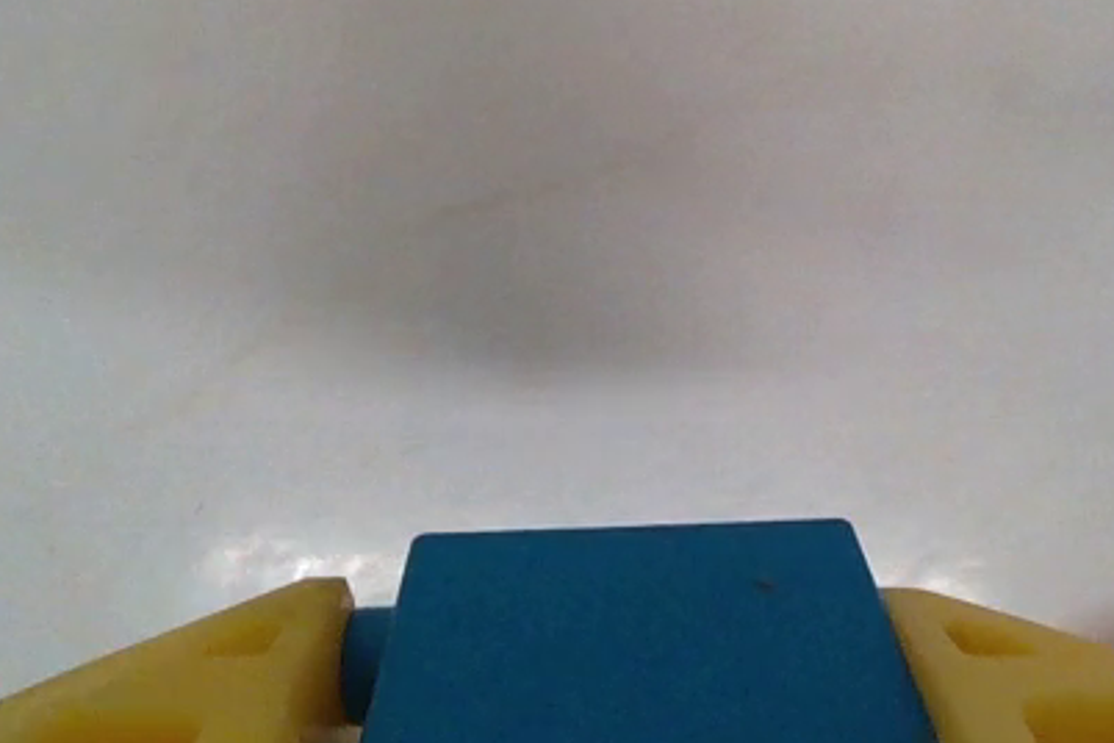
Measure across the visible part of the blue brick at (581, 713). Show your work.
Real span ≈ 3.8 cm
Endpoints: (364, 713), (926, 713)
Span in the image = 926 − 364 = 562 px
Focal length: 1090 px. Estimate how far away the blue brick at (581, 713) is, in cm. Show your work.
Depth = focal length × real span / span in the image = 1090 × 3.8 / 562 = 7.4 cm
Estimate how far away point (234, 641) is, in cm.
8.2
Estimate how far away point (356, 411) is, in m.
0.141
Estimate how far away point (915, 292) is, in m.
0.147
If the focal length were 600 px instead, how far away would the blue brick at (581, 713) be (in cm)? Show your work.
Depth = focal length × real span / span in the image = 600 × 3.8 / 562 = 4.1 cm
